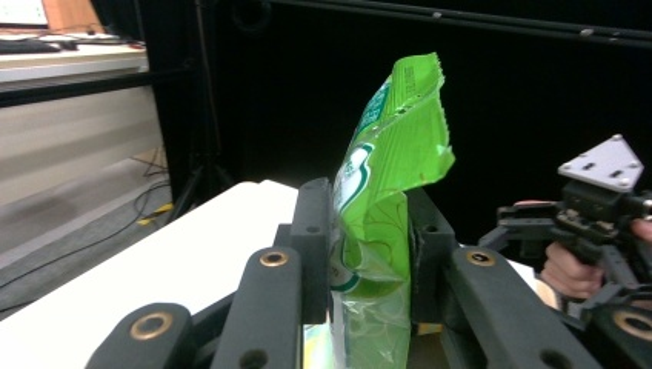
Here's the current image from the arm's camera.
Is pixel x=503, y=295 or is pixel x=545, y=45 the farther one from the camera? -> Farther: pixel x=545, y=45
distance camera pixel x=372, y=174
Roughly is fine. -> It's about 3 inches away.
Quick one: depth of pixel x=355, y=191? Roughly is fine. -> About 3 inches.
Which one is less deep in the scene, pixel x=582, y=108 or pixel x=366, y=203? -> It's pixel x=366, y=203.
